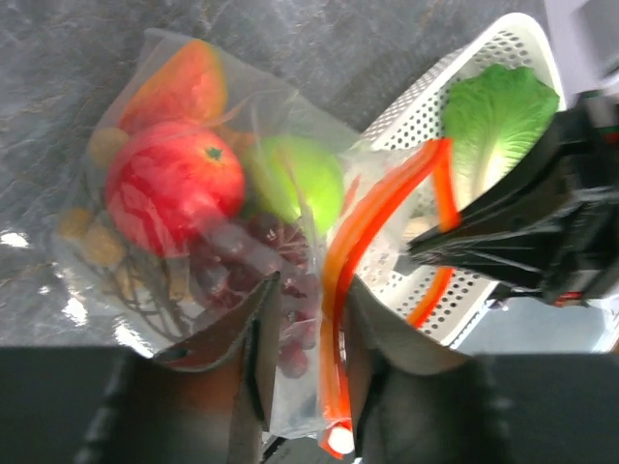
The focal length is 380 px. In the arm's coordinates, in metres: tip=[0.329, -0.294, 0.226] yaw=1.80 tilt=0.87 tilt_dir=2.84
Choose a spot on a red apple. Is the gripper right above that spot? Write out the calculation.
Red apple: pixel (162, 178)
Spot straight below the gripper: (311, 280)
Error right in the picture ≈ -0.040 m
Error up in the picture ≈ 0.039 m
Picture right, in the arm's axes = (cos(yaw), sin(yaw)) = (cos(1.80), sin(1.80)) = (-0.227, 0.974)
Picture up, in the arm's axes = (-sin(yaw), cos(yaw)) = (-0.974, -0.227)
Move = error right · picture right + error up · picture up = -0.040 · (-0.227, 0.974) + 0.039 · (-0.974, -0.227) = (-0.029, -0.048) m
Goal = tip + move = (0.329, -0.294) + (-0.029, -0.048) = (0.300, -0.342) m
Length of the move = √((-0.029)² + (-0.048)²) = 0.056 m
Lined up (within 0.02 m)? 0.056 ≥ 0.02, so no
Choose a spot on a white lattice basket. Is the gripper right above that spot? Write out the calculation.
White lattice basket: pixel (515, 43)
Spot straight below the gripper: (311, 280)
Error right in the picture ≈ 0.341 m
Error up in the picture ≈ 0.180 m
Picture right, in the arm's axes = (cos(yaw), sin(yaw)) = (cos(1.80), sin(1.80)) = (-0.227, 0.974)
Picture up, in the arm's axes = (-sin(yaw), cos(yaw)) = (-0.974, -0.227)
Move = error right · picture right + error up · picture up = 0.341 · (-0.227, 0.974) + 0.180 · (-0.974, -0.227) = (-0.253, 0.291) m
Goal = tip + move = (0.329, -0.294) + (-0.253, 0.291) = (0.076, -0.003) m
Length of the move = √((-0.253)² + 0.291²) = 0.386 m
Lined up (within 0.02 m)? 0.386 ≥ 0.02, so no
